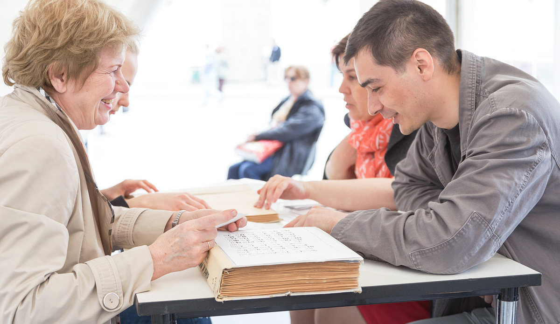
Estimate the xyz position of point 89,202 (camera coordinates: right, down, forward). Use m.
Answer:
(-0.47, 0.10, 1.12)

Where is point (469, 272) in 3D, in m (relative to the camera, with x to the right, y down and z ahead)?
(0.45, 0.26, 1.08)

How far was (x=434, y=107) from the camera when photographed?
1351 millimetres

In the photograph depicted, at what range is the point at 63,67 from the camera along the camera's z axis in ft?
3.78

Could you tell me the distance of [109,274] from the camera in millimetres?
958

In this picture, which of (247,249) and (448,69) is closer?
(247,249)

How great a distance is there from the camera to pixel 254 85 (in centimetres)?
1163

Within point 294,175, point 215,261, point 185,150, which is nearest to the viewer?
point 215,261

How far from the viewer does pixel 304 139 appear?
4.48 m

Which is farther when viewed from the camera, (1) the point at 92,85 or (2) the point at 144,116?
(2) the point at 144,116

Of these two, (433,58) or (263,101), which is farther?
(263,101)

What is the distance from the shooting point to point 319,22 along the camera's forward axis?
931 cm

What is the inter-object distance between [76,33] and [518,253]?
1.27m

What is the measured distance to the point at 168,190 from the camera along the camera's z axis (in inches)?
84.5

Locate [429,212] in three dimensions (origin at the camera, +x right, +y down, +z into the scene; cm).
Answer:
(37, 12, 112)

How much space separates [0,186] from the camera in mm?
906

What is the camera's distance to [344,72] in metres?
1.97

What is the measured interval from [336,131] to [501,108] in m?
7.64

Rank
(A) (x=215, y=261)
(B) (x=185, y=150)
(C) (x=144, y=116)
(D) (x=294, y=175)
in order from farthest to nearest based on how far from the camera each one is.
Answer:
(C) (x=144, y=116) → (B) (x=185, y=150) → (D) (x=294, y=175) → (A) (x=215, y=261)

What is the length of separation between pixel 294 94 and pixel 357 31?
133 inches

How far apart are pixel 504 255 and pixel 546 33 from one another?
7.11 feet

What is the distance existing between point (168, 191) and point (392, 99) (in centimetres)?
110

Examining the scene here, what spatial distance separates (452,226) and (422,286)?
0.15 meters
